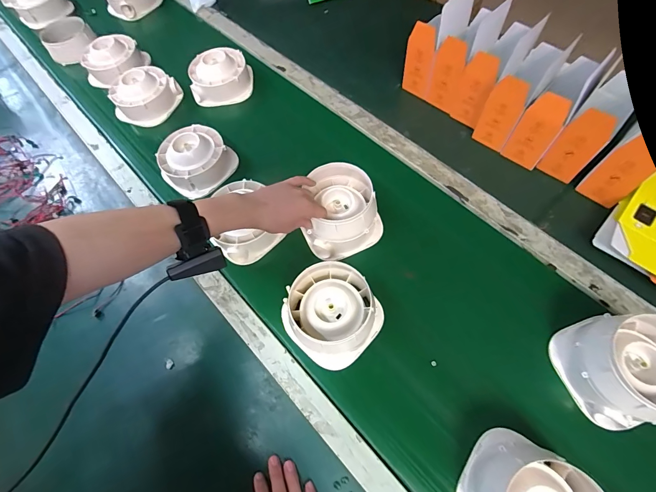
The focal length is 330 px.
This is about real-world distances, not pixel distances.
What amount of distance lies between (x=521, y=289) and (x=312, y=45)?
730 millimetres

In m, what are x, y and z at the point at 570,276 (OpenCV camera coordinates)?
(0.387, 0.049, 0.527)

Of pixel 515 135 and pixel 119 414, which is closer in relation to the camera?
pixel 119 414

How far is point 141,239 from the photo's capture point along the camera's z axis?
0.355m

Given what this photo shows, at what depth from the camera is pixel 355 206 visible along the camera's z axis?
0.549 m

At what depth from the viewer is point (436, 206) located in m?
0.617

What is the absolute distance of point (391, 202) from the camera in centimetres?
63.9

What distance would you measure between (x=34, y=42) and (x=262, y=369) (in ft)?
3.593

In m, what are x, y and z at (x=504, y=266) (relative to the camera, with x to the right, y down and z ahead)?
(0.297, 0.035, 0.559)

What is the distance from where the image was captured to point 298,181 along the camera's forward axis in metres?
0.511

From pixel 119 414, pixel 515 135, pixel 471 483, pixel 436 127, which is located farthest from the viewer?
pixel 436 127

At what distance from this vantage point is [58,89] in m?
0.800

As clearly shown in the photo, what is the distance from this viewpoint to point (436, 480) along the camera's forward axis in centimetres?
42.2

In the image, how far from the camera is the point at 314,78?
2.518ft

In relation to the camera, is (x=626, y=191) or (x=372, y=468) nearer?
(x=372, y=468)

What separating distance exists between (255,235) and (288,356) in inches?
8.03

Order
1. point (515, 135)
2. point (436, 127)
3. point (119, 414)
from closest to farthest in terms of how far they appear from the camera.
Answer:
point (119, 414) < point (515, 135) < point (436, 127)

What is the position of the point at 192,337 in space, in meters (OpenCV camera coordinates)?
(-0.225, 0.152, 0.552)

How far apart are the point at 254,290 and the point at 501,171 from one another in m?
0.536

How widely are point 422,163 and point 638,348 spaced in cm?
42.8

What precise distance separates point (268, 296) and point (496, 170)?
50.9cm

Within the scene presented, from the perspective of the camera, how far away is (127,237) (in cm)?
34.7

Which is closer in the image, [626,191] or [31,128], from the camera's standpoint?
[626,191]
